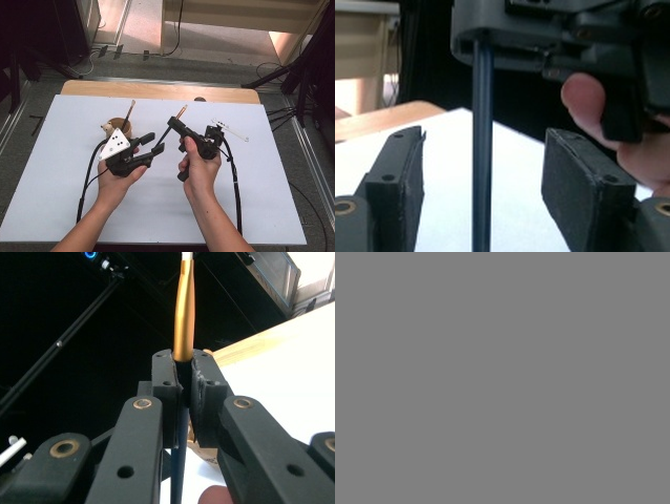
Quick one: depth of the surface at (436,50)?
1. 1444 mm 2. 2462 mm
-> 1. 1444 mm
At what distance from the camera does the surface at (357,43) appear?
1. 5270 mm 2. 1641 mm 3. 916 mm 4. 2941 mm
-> 2. 1641 mm
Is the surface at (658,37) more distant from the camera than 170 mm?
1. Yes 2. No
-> 2. No
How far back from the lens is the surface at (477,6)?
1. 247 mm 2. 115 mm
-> 2. 115 mm
